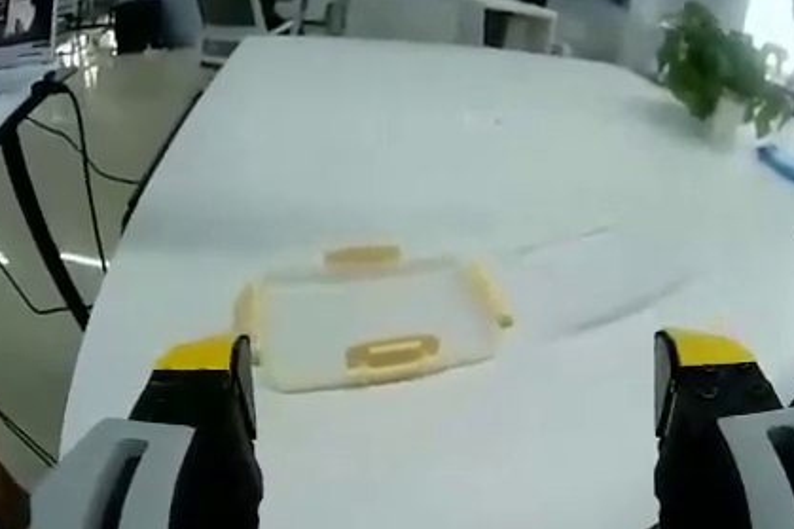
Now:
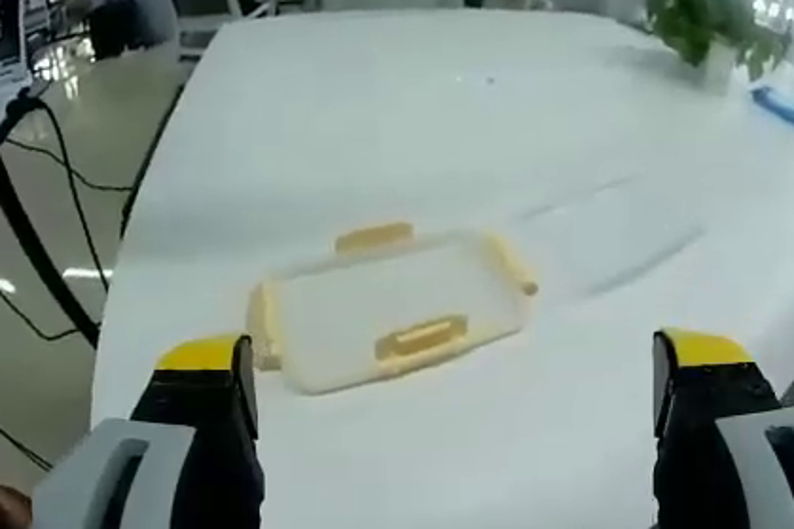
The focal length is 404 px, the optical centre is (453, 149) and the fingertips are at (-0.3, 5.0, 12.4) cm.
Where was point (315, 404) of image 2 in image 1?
[288, 403]
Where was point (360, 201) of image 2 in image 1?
[355, 221]
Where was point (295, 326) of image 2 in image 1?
[277, 328]
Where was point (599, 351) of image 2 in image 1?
[569, 385]
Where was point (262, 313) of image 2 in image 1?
[248, 313]
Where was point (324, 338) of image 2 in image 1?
[304, 343]
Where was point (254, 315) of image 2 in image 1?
[241, 314]
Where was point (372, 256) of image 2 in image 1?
[358, 275]
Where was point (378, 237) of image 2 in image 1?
[366, 257]
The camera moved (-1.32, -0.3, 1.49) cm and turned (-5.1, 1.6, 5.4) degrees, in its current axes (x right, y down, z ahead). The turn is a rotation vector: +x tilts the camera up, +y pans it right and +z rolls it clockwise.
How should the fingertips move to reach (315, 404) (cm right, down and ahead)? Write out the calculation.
In image 1: (288, 403)
Lens distortion: too large to triangulate
Depth ~ 19.4 cm
Right of the camera ~ -8.2 cm
Down from the camera ~ 15.1 cm
From the fingertips = (right, down, depth) - fingertips = (-8.2, 15.1, 19.4) - (-0.3, 5.0, 12.4) = (-7.9, 10.1, 7.0) cm
Would closing now pinch that exact spot? no
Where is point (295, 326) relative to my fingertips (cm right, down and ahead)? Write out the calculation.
In image 1: (277, 328)
Lens distortion: too large to triangulate
Depth ~ 24.0 cm
Right of the camera ~ -10.7 cm
Down from the camera ~ 12.0 cm
From the fingertips = (right, down, depth) - fingertips = (-10.7, 12.0, 24.0) - (-0.3, 5.0, 12.4) = (-10.4, 7.0, 11.6) cm
Would closing now pinch that exact spot? no
